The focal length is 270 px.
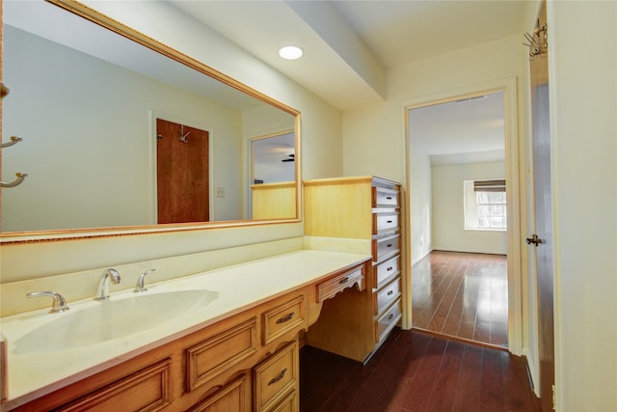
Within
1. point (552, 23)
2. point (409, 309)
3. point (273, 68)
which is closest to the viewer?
point (552, 23)

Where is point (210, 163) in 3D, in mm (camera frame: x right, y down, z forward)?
(-579, -251, 1618)

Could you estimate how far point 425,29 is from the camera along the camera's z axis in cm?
214

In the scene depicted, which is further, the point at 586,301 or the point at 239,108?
the point at 239,108

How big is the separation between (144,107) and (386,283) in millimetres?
2034

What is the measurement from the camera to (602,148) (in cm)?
71

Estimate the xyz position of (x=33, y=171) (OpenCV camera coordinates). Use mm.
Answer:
(-967, -122, 962)

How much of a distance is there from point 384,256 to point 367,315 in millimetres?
478

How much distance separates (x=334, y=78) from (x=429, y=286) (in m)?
3.24

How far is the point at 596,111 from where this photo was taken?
737mm

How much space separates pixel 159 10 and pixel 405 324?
2.97 meters

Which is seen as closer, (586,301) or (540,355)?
(586,301)

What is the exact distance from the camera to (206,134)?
1.59 m

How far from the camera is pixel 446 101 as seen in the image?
2539mm

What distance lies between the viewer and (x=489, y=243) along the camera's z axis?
639 centimetres

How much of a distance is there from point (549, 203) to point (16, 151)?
2106mm

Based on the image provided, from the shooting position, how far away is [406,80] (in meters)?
2.67

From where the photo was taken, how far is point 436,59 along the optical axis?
254cm

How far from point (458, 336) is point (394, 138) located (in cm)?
192

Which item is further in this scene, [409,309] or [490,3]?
[409,309]

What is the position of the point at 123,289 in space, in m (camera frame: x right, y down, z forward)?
(-0.77, 0.35, 1.14)

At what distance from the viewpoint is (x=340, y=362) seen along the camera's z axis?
2080 millimetres

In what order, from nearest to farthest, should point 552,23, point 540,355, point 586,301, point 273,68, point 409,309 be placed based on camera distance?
point 586,301
point 552,23
point 540,355
point 273,68
point 409,309
